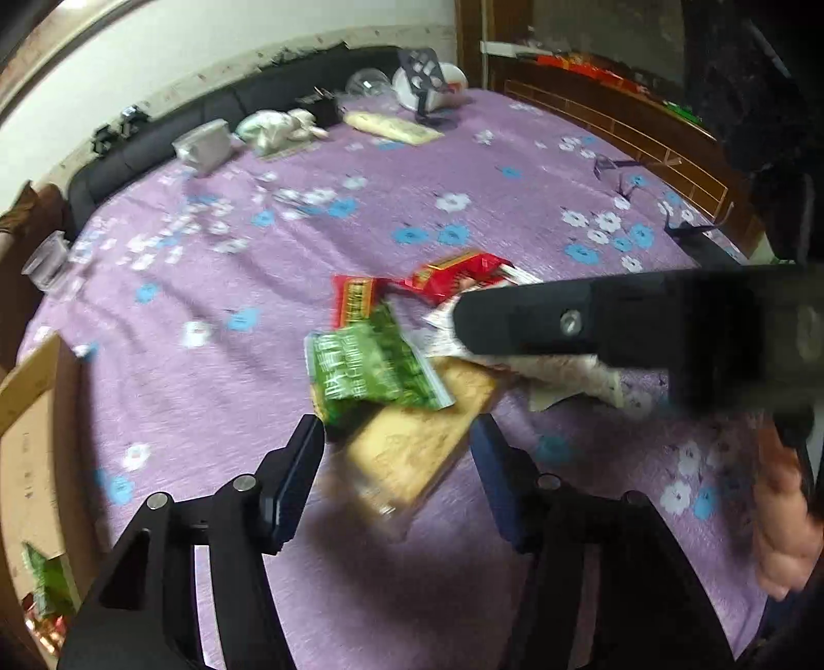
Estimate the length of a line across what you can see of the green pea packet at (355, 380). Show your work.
True size ≈ 4.5 cm
Opposite edges: (313, 400), (420, 352)
Size in the image = √((420 - 313)² + (400 - 352)²) = 117 px
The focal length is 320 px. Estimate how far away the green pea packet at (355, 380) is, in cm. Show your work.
Distance = focal length × true size / size in the image = 320 × 4.5 / 117 = 12.3 cm
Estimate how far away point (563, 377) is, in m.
0.12
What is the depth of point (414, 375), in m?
0.12
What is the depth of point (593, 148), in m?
0.30
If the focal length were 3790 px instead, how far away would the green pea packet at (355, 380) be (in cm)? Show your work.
Distance = focal length × true size / size in the image = 3790 × 4.5 / 117 = 145.8 cm
